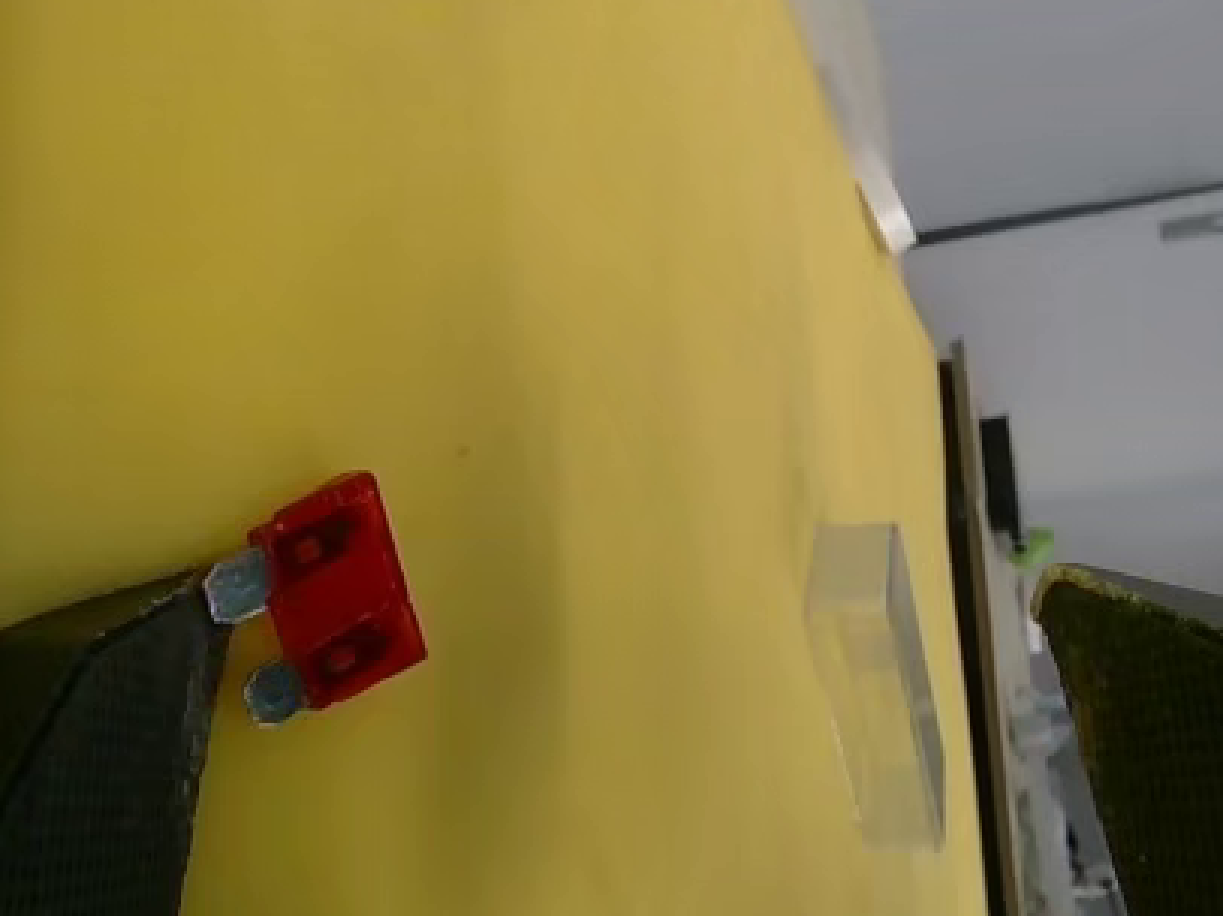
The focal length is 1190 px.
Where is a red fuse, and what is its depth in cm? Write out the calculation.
Location: (335, 592)
Edges: (281, 514), (351, 693)
Size in the image = √((351 - 281)² + (693 - 514)²) = 192 px
Actual size ≈ 1.7 cm
Depth = focal length × actual size / size in the image = 1190 × 1.7 / 192 = 10.5 cm
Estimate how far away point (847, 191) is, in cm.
55.2
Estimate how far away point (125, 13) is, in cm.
10.4
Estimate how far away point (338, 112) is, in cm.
13.5
